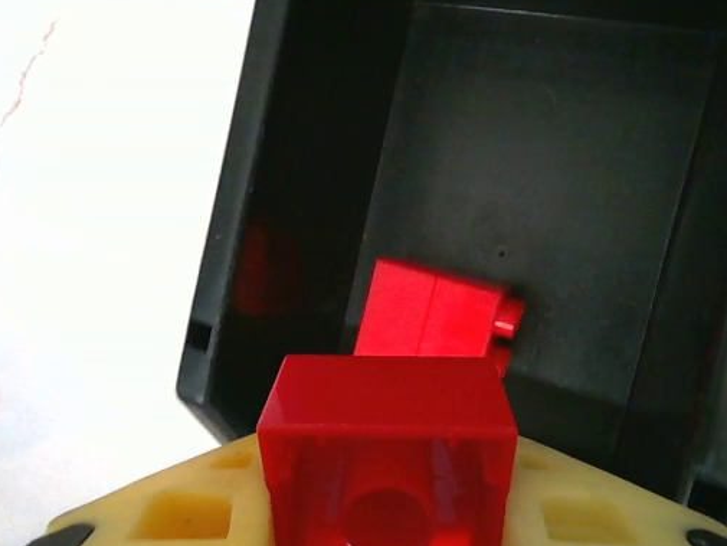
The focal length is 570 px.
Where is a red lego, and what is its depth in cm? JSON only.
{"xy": [386, 435], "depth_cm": 6.4}
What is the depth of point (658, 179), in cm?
17.1
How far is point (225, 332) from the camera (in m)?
0.138
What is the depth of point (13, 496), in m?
0.264
